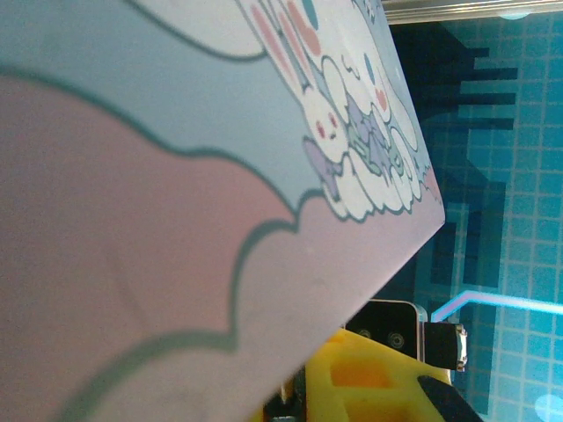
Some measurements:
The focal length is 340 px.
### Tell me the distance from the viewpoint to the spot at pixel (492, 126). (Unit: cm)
approx. 57.5 cm

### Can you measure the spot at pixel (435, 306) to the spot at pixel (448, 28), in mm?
approx. 492 mm

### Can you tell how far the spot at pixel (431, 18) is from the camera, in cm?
approx. 60.6 cm

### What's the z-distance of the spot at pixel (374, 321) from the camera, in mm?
approx. 192 mm

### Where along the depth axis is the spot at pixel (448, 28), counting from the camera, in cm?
approx. 60.7 cm

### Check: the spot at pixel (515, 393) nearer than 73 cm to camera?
yes

